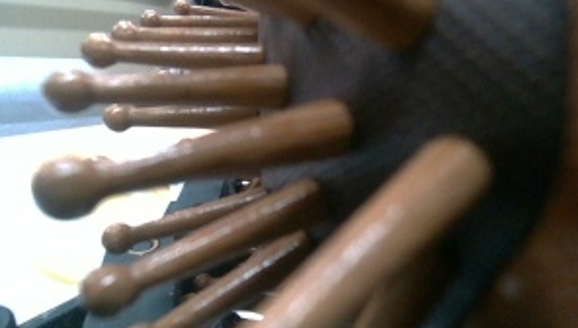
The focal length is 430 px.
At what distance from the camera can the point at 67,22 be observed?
4.729 feet

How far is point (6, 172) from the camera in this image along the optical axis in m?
0.38

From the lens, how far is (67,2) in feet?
4.64

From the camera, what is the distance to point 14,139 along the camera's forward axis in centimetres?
44.6

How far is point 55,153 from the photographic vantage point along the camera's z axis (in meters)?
0.44

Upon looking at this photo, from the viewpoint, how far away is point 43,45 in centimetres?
142.0
